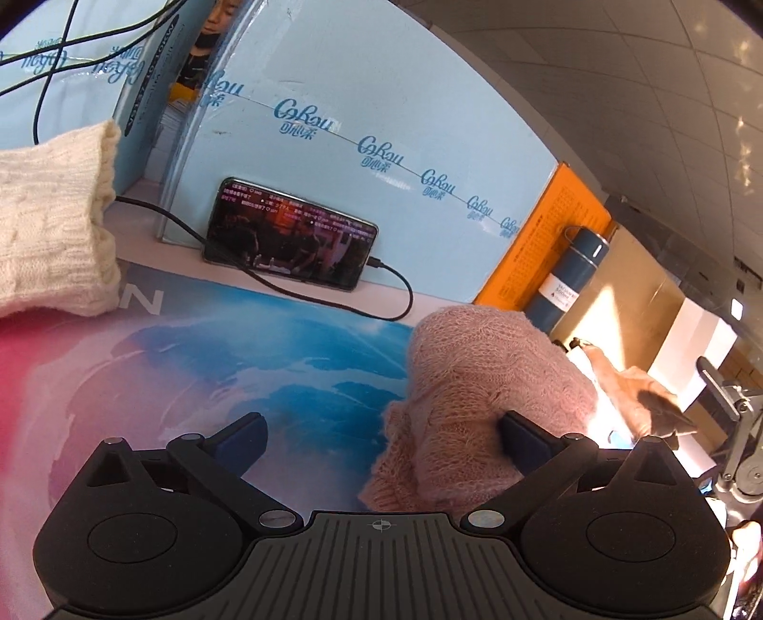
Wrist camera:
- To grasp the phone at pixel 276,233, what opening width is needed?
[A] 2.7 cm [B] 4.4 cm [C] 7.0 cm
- C
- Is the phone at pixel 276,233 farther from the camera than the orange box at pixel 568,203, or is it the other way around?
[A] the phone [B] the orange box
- B
